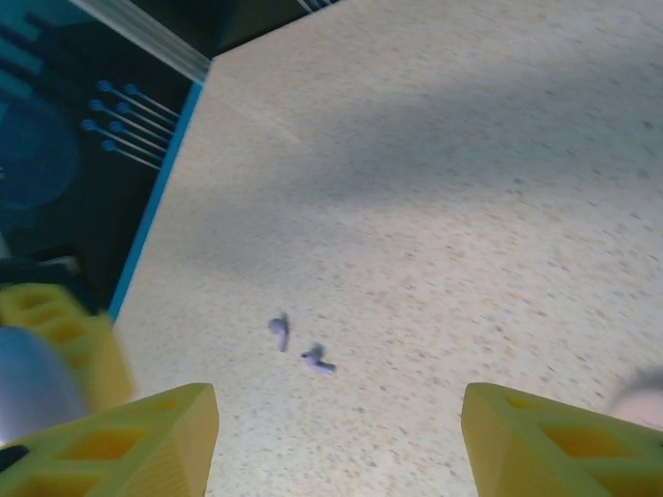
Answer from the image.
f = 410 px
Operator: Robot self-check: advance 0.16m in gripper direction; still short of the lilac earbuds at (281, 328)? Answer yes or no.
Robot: Yes.
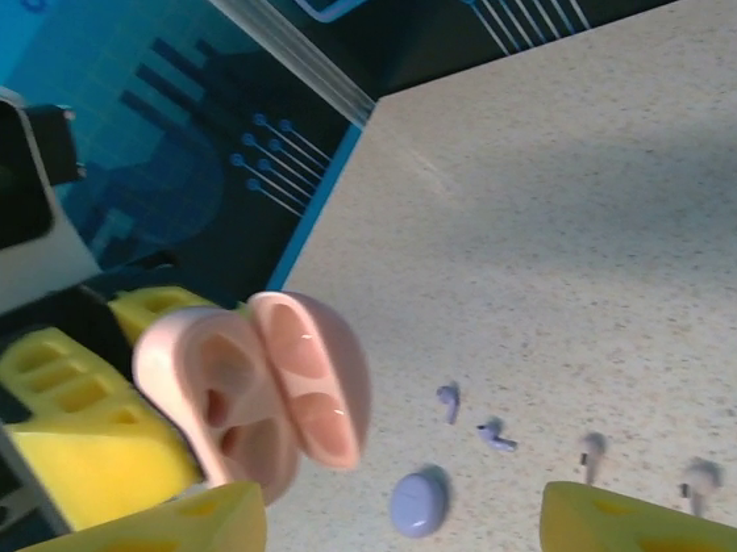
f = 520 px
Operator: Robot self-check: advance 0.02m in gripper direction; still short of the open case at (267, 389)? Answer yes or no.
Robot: Yes.
